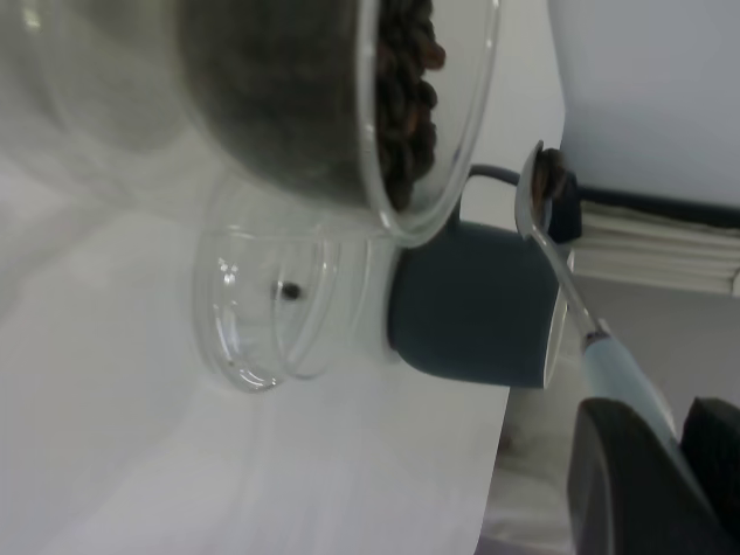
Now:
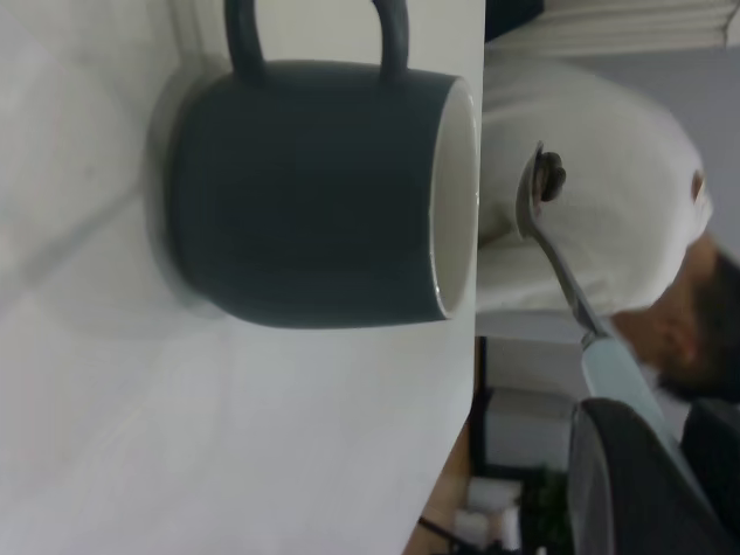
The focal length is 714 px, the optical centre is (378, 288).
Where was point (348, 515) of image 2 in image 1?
out of view
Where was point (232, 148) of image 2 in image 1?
[441, 264]
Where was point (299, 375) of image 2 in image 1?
[405, 438]
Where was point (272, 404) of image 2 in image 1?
[390, 448]
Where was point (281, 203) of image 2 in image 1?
[465, 300]
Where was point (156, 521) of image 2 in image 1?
[334, 483]
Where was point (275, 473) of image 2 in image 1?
[379, 501]
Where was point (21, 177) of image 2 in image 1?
[353, 251]
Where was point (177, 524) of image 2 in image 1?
[340, 493]
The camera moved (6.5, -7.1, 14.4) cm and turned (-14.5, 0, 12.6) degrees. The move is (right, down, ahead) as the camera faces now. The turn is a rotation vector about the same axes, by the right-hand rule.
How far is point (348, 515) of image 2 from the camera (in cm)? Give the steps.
Match in image 1: out of view, so can't triangulate
Depth by eye ~ 43.7 cm
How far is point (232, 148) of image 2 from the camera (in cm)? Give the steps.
Match in image 1: (441, 264)
Lens distortion: small
Without the rotation = (441, 264) rotated by (14.5, 0, -12.6) degrees = (416, 65)
Shift in x = 416 - 232 = 184 px
Pixels from centre = 416 - 378 = 38 px
Depth = (focal length * move right - pixels from centre * move ahead) / shift = (714 * 6.5 - 38 * 14.4) / 184 = (4641 - 547.2) / 184 = 4093.8 / 184 = 22.2 cm
